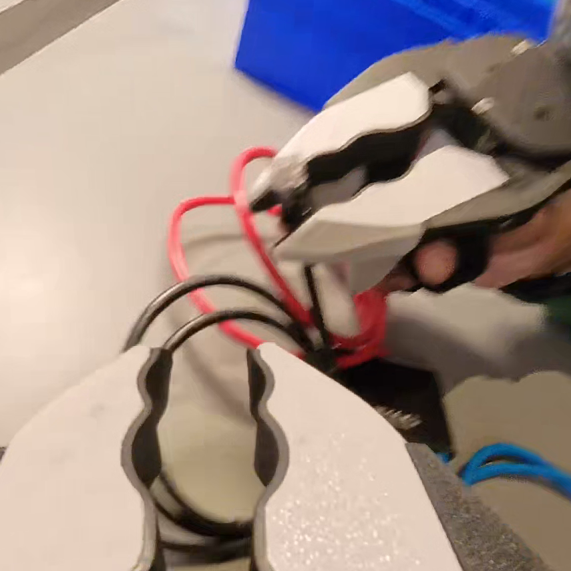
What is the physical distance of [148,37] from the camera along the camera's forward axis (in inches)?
19.90

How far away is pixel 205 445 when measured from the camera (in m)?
0.241

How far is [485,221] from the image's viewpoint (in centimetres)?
22.7

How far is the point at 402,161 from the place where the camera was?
0.263 m

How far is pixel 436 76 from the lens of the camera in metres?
0.266

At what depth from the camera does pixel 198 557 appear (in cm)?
20.1

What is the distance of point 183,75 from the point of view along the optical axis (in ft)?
1.588

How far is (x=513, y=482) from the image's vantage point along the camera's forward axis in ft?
1.003
